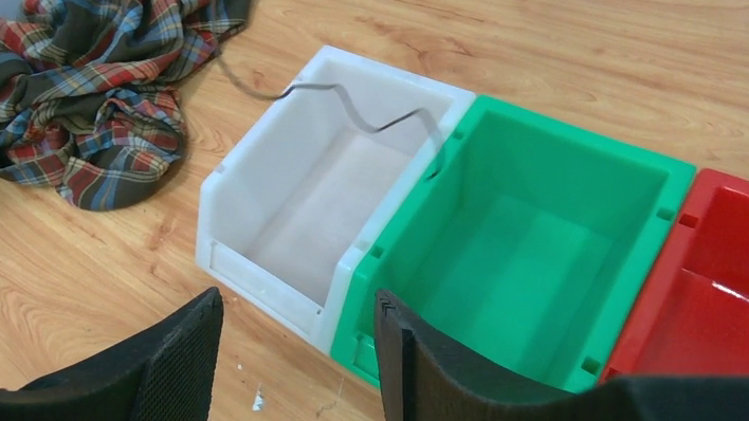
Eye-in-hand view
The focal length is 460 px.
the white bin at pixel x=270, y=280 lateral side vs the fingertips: Left.
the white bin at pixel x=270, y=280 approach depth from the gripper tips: 8.7 cm.
